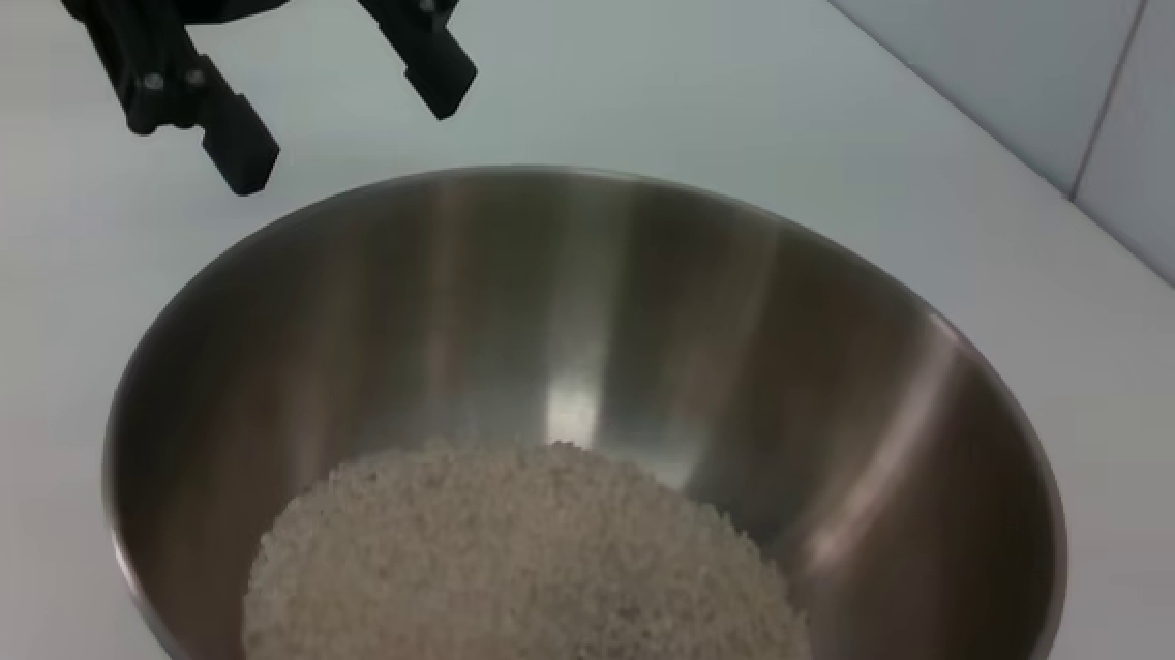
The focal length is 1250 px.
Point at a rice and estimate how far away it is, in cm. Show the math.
Location: (514, 547)
Endpoints: (257, 550), (758, 550)
Size in pixels = 758 - 257 = 501 px
True size: about 14.6 cm
Distance = focal length * true size / size in pixels = 1250 * 14.6 / 501 = 36.4 cm
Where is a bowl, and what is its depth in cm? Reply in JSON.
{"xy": [679, 286], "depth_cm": 40.2}
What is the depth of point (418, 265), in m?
0.404
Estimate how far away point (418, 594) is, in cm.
34.9
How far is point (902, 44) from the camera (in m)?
0.694
